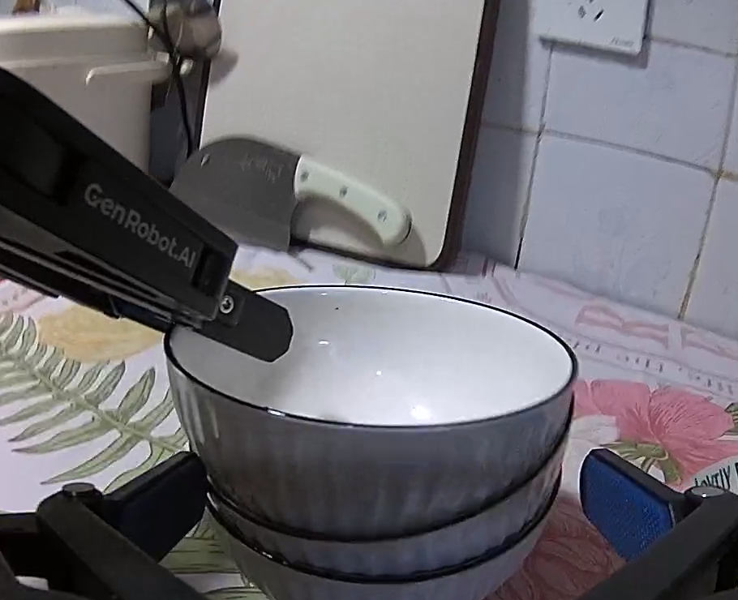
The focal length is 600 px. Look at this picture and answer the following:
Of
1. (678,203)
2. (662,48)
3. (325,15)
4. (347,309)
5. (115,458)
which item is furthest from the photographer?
(325,15)

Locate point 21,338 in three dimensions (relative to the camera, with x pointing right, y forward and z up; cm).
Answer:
(-22.3, 34.2, -2.3)

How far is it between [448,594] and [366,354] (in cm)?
8.7

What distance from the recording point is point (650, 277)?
462 mm

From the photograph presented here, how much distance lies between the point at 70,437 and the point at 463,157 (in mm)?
339

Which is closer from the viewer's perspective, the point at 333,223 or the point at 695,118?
the point at 695,118

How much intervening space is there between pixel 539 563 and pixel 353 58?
40.8 cm

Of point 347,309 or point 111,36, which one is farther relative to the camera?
point 111,36

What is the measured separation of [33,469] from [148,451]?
0.056 metres

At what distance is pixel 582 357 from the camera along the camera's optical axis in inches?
14.93

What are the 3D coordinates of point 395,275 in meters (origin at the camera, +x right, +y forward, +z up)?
(0.020, 0.466, 0.019)

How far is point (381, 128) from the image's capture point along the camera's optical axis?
476 mm

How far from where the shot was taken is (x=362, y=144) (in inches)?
19.12

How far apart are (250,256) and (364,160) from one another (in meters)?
0.121

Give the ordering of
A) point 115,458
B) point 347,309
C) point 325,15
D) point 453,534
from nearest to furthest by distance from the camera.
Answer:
point 453,534 → point 347,309 → point 115,458 → point 325,15

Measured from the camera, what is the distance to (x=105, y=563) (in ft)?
0.224

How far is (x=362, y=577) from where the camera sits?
0.134 metres

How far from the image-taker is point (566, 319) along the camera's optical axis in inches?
16.95

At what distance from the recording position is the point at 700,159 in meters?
0.414

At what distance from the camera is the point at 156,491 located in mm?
108

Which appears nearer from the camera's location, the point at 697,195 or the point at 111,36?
the point at 697,195

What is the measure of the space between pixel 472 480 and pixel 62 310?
345 millimetres

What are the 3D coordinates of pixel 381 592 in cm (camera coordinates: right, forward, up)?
(0.3, 13.4, -7.1)
